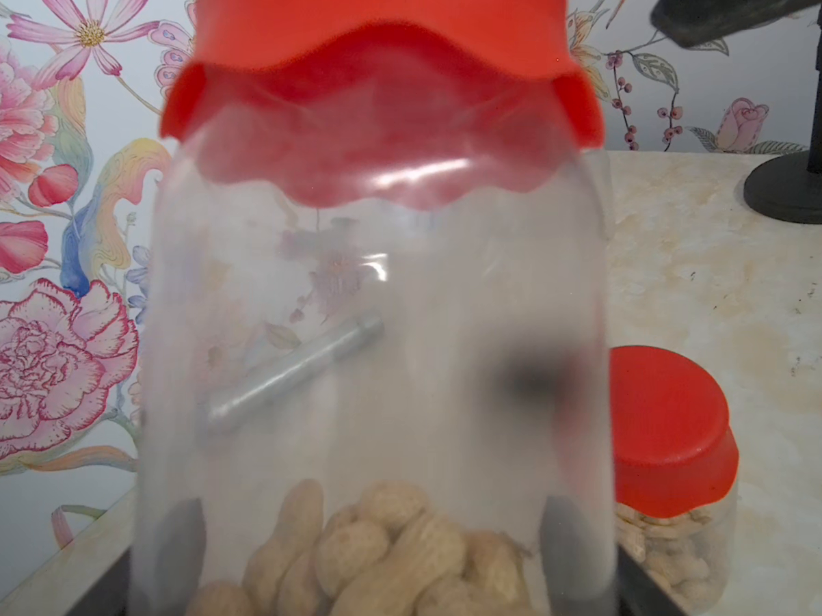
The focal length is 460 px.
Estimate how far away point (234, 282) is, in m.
0.084
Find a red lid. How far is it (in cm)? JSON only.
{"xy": [677, 451], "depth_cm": 18.3}
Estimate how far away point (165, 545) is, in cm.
8.1
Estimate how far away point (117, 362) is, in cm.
43.5
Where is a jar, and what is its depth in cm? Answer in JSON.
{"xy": [371, 331], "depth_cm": 6.9}
